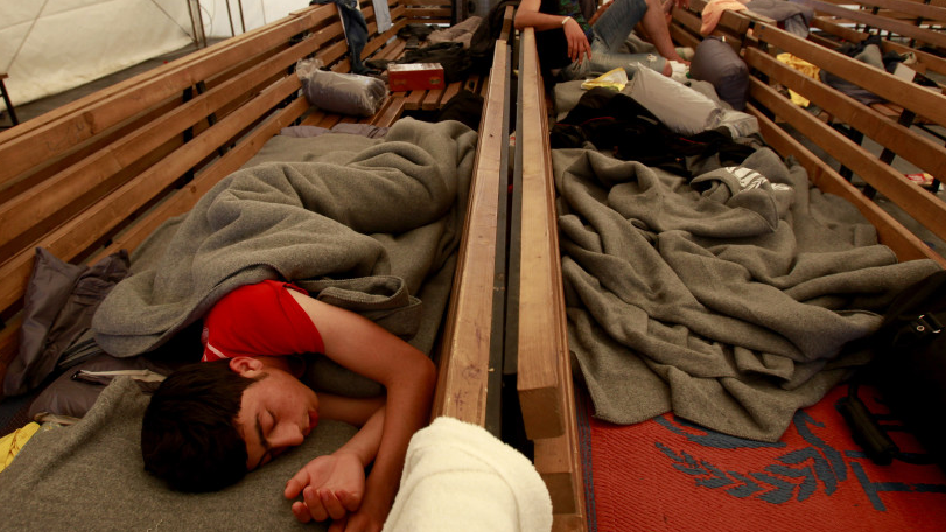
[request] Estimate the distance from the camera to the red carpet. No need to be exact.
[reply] 1.2 metres
